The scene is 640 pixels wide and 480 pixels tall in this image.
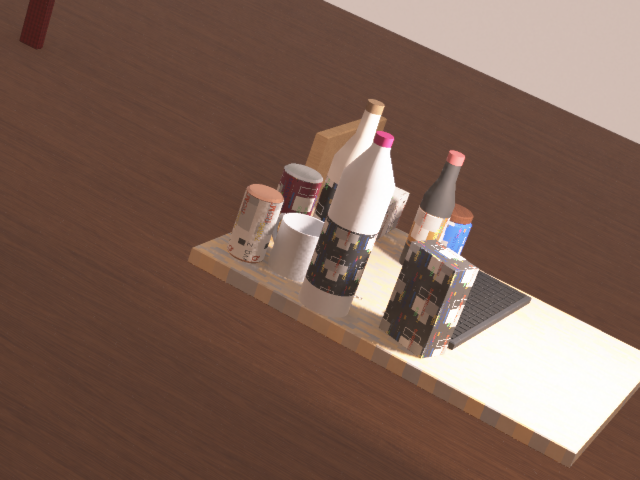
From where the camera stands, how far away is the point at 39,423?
3.114 meters

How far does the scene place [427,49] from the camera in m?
7.335

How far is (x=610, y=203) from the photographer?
594.9 cm

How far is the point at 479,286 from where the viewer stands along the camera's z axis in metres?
2.711

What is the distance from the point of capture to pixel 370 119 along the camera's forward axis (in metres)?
2.527

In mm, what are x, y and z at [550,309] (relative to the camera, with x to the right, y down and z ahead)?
(432, 130, 2768)

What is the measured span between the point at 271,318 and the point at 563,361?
1489 millimetres

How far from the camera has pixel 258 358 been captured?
3.711m

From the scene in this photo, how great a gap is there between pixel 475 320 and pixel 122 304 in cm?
140.8

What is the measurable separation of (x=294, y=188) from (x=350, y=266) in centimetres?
31.8

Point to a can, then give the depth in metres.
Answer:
(255, 223), 2.474 metres

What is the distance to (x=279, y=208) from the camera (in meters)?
2.483

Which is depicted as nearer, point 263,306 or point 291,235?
point 291,235

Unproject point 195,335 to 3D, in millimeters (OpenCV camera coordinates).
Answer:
(-313, 240, 3713)

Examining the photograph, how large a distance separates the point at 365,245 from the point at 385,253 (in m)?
0.380

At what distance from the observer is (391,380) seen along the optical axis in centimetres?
384.4

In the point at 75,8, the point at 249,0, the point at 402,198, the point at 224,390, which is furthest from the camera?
the point at 249,0

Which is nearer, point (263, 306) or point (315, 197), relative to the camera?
point (315, 197)
